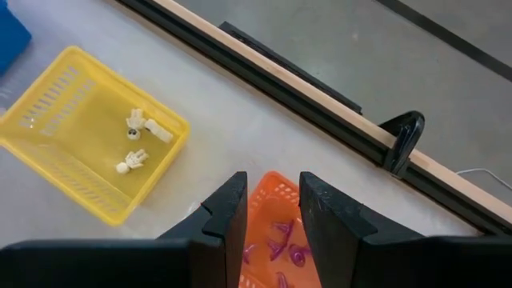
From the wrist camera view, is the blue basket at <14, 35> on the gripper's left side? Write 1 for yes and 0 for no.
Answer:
1
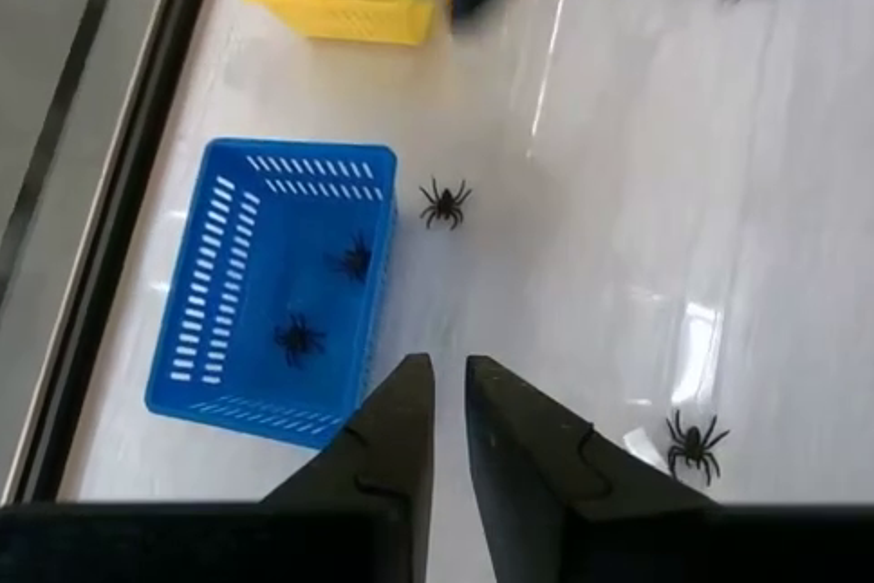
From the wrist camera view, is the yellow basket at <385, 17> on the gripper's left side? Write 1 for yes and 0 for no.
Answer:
1
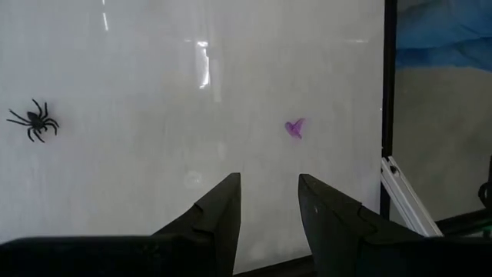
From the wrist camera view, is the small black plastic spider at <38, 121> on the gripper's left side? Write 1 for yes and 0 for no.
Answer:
1
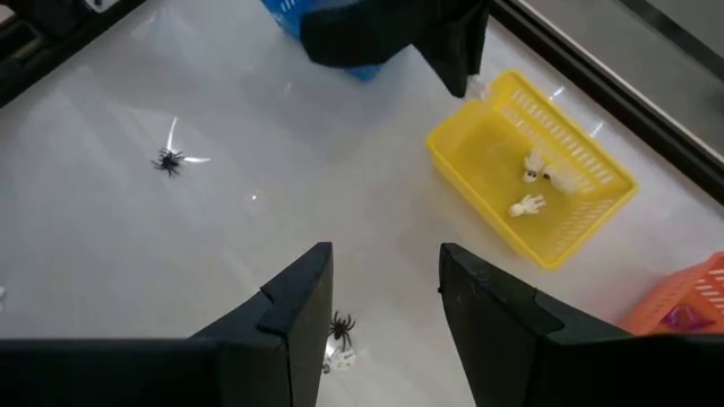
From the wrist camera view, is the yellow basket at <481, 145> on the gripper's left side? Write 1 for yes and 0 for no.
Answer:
0
